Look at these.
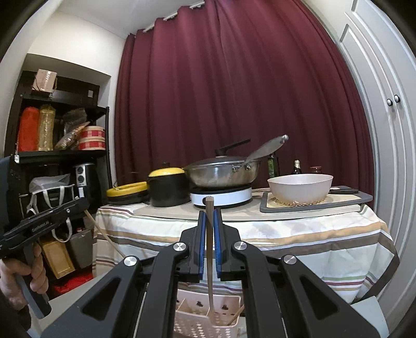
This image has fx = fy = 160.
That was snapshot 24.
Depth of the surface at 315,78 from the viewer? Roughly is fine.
approx. 65 cm
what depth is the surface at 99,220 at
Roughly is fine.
approx. 70 cm
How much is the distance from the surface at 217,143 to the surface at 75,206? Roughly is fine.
approx. 87 cm
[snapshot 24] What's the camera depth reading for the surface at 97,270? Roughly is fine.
approx. 59 cm
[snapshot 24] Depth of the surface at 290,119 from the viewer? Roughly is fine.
approx. 77 cm
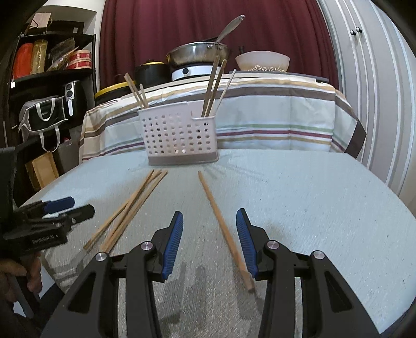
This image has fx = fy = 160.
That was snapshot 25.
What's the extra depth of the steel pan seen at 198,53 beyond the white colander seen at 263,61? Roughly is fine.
approx. 7 cm
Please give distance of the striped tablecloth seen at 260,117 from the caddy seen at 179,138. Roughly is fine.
approx. 28 cm
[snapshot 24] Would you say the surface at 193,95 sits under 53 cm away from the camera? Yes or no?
no
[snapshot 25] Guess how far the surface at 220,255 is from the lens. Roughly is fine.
approx. 14 cm
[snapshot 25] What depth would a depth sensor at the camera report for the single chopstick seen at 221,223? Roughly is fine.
approx. 18 cm
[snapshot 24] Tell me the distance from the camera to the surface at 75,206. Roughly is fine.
approx. 16 cm
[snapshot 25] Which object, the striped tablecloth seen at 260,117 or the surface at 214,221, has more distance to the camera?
the striped tablecloth seen at 260,117
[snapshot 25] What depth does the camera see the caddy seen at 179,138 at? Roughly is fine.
approx. 35 cm
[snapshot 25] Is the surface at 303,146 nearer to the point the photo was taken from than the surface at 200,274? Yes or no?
no
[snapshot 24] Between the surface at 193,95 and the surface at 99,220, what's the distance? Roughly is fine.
approx. 96 cm
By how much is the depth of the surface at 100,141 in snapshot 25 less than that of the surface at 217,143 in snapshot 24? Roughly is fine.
26 cm
